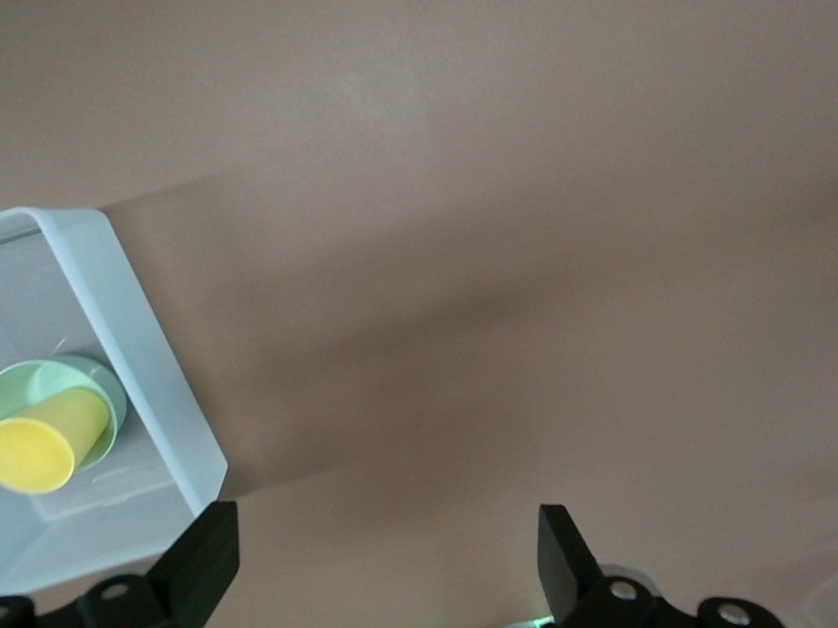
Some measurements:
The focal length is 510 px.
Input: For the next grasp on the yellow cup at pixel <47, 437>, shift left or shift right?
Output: Left!
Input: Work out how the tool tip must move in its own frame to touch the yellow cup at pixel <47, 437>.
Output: Left by 31.1 cm, down by 6.2 cm and forward by 26.1 cm
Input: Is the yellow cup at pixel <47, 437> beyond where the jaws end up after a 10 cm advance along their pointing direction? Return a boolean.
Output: true
